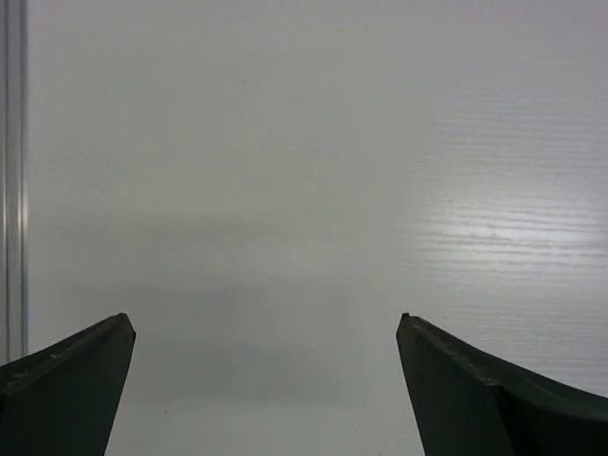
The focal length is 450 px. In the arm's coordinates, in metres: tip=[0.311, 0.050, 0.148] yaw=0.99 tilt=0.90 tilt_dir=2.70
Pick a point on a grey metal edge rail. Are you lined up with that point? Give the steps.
Grey metal edge rail: at (9, 168)
Going straight down, the gripper lands at: (311, 302)
Gap right in the picture ≈ -0.224 m
Gap up in the picture ≈ 0.098 m
Picture right, in the arm's axes = (cos(yaw), sin(yaw)) = (cos(0.99), sin(0.99)) = (0.549, 0.836)
Picture up, in the arm's axes = (-sin(yaw), cos(yaw)) = (-0.836, 0.549)
Move = gap right × picture right + gap up × picture up = -0.224 × (0.549, 0.836) + 0.098 × (-0.836, 0.549) = (-0.205, -0.133) m
New position = tip + move = (0.311, 0.050) + (-0.205, -0.133) = (0.106, -0.083) m
Distance to move = √((-0.205)² + (-0.133)²) = 0.244 m
Lined up (within 0.02 m)? 0.244 ≥ 0.02, so no
